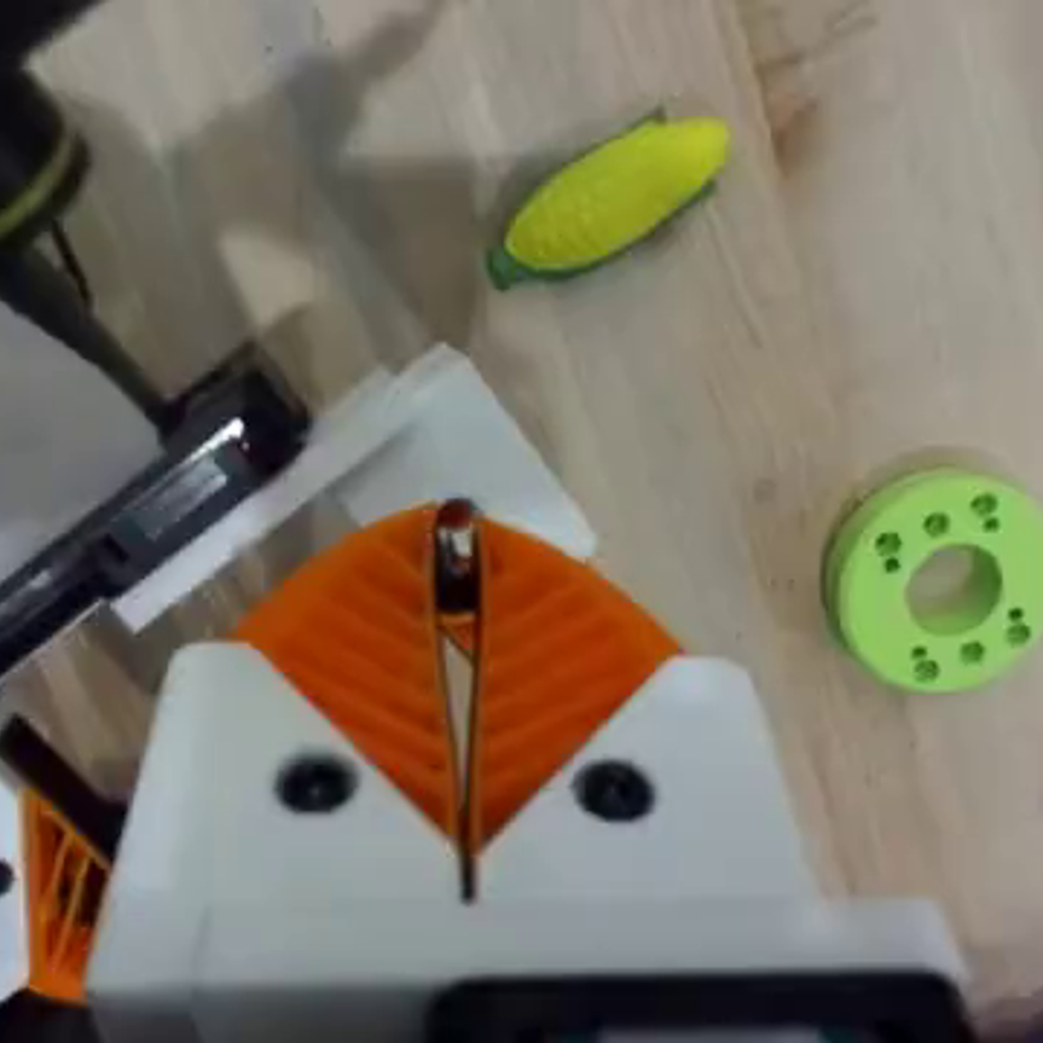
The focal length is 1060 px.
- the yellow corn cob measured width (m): 0.036
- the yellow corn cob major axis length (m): 0.095
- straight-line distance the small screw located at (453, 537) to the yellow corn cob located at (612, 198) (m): 0.205
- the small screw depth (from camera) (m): 0.187
